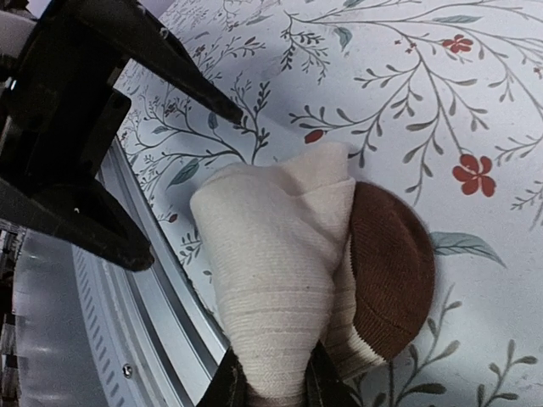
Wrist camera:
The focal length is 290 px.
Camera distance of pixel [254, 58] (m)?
0.198 meters
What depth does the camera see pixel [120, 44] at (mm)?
82 millimeters
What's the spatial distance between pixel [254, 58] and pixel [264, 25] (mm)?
46 millimeters
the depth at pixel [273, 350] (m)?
0.066 meters
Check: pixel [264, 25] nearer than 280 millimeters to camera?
yes
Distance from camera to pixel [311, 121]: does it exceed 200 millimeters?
no
